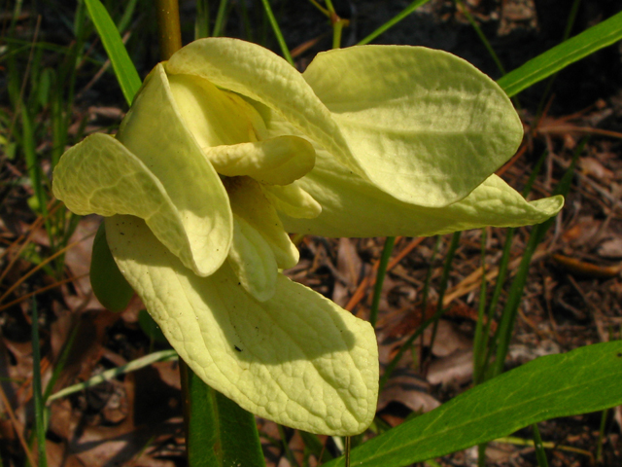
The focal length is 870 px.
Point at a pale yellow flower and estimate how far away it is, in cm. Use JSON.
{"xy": [275, 182], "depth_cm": 15.3}
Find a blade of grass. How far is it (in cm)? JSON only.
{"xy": [524, 272], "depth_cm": 23.3}
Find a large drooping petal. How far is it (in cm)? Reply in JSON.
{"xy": [376, 105], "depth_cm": 15.1}
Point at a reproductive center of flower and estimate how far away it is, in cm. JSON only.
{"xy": [250, 178], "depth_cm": 16.2}
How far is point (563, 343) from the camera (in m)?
0.31
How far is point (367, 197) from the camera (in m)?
0.17
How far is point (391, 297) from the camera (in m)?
0.34
